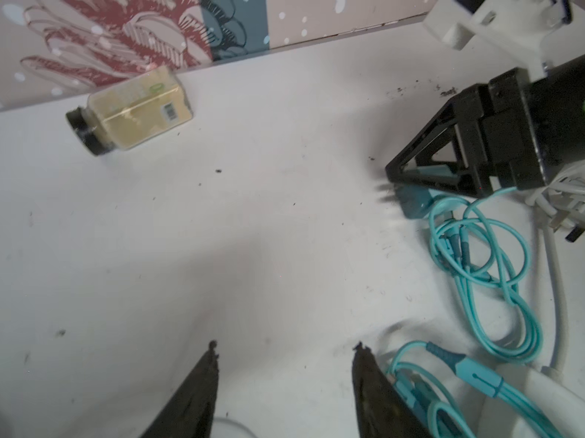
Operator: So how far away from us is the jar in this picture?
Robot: 9.5 inches
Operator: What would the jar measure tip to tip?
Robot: 4.1 inches
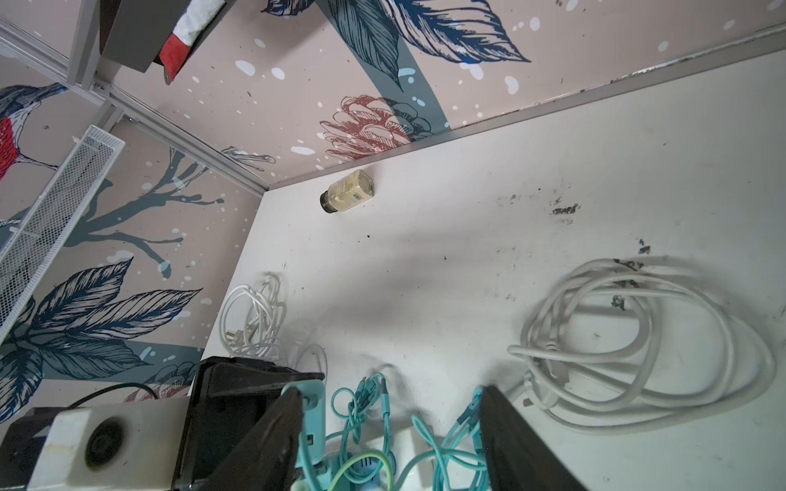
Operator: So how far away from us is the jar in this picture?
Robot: 20.4 inches
